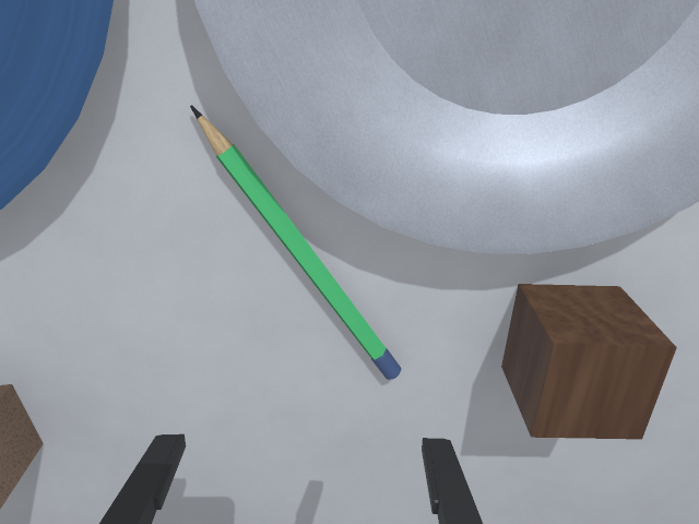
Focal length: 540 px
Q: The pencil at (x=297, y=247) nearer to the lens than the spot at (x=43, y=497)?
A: Yep.
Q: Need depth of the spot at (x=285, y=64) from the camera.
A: 17.2 cm.
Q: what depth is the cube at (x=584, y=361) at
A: 19.3 cm.
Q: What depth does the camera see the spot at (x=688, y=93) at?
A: 18.3 cm.
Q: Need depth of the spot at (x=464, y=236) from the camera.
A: 19.3 cm.
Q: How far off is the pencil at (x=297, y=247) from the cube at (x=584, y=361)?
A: 11.4 cm.
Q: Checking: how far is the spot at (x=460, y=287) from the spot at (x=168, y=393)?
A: 14.3 cm.
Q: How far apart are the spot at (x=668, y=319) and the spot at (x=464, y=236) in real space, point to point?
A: 11.4 cm.
